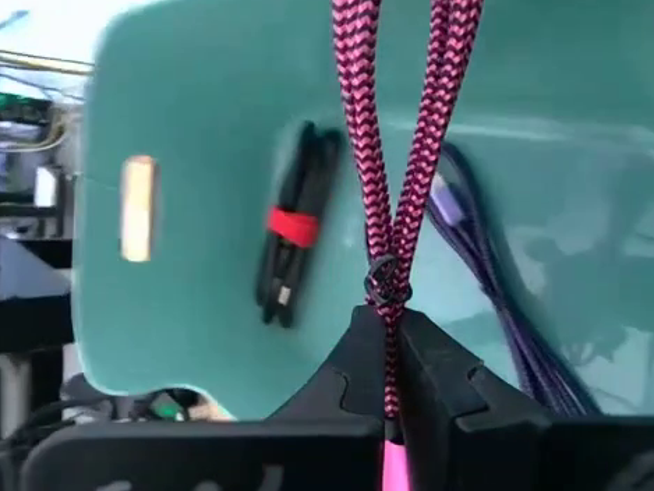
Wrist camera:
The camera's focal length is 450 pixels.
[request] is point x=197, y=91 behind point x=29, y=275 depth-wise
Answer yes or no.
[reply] No.
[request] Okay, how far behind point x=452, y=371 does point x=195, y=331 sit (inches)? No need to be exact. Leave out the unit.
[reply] 8
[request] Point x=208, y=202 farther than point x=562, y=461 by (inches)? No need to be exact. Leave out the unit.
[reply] 9
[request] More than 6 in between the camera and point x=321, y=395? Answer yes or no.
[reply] No.
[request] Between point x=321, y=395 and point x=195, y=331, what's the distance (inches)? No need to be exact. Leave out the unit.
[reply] 9
